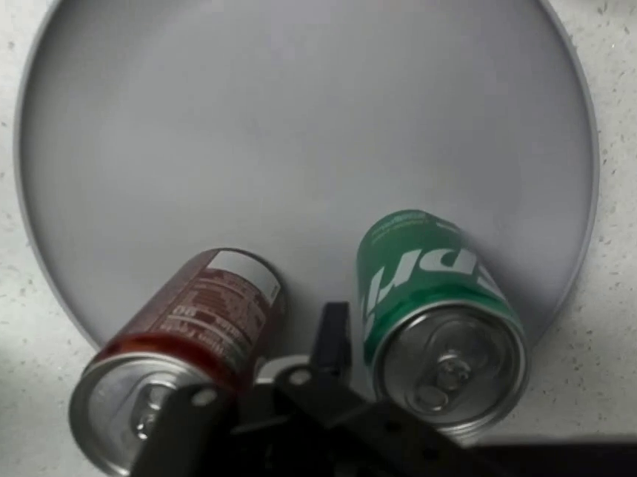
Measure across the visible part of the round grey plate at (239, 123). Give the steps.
Real size ~ 27.7 cm
Opposite edges: (18, 176), (597, 176)
Size in the image = 597 - 18 = 579 px
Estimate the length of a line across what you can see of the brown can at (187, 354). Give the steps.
Real size ~ 11.5 cm
Opposite edges: (87, 457), (272, 269)
Size in the image = sqrt((272 - 87)**2 + (457 - 269)**2) = 264 px
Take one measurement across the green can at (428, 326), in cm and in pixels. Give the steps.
Real size ~ 5.4 cm
Opposite edges: (366, 367), (495, 283)
Size in the image = sqrt((495 - 366)**2 + (367 - 283)**2) = 154 px
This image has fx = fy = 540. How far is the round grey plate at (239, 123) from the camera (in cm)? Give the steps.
Distance from the camera = focal length * real size / size in the image = 540 * 27.7 / 579 = 25.8 cm
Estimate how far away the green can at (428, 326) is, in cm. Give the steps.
Distance from the camera = focal length * real size / size in the image = 540 * 5.4 / 154 = 18.9 cm
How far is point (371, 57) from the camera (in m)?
0.250
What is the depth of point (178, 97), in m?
0.251
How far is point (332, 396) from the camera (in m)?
0.109
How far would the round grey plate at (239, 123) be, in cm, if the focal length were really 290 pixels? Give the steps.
Distance from the camera = focal length * real size / size in the image = 290 * 27.7 / 579 = 13.9 cm
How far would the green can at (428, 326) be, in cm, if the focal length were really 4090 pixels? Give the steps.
Distance from the camera = focal length * real size / size in the image = 4090 * 5.4 / 154 = 143.4 cm
